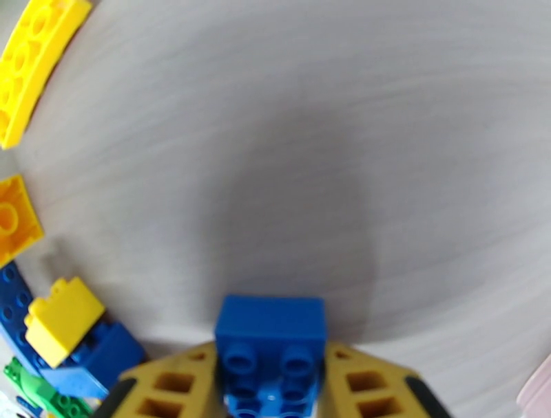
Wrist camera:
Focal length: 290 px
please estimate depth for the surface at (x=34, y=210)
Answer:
9.1 cm
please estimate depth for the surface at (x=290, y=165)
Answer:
7.5 cm
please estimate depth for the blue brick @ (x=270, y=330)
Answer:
7.4 cm
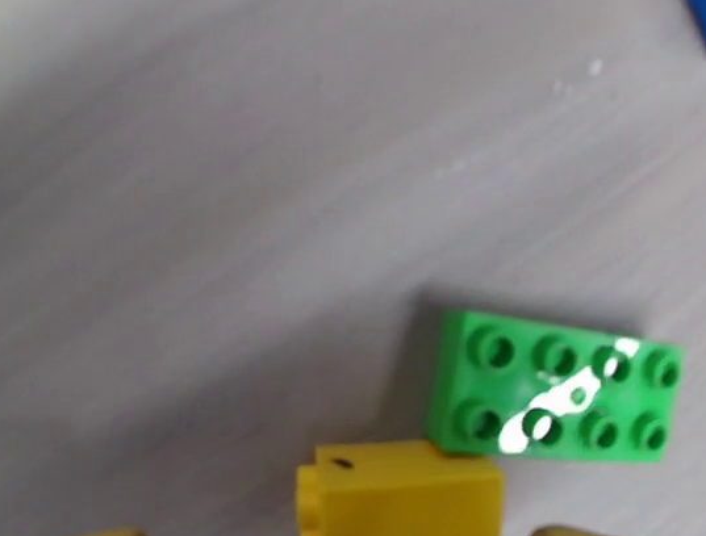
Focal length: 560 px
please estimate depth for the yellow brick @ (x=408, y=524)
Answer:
10.1 cm
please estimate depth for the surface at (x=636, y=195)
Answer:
14.2 cm
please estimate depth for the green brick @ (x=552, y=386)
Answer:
11.8 cm
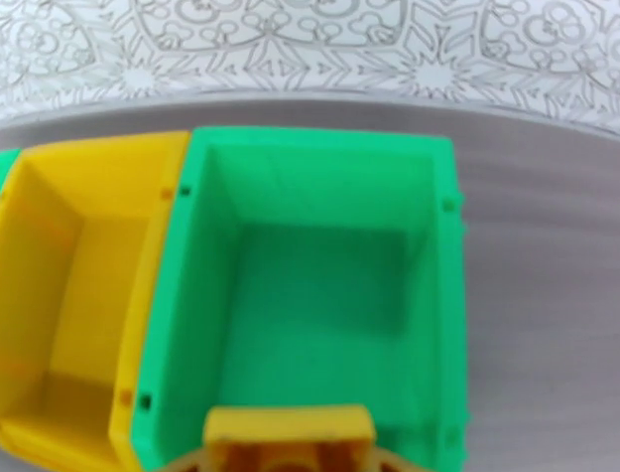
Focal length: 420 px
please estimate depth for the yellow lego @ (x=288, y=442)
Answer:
6.4 cm
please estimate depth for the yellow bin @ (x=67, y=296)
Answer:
23.8 cm
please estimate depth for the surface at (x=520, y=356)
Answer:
20.6 cm
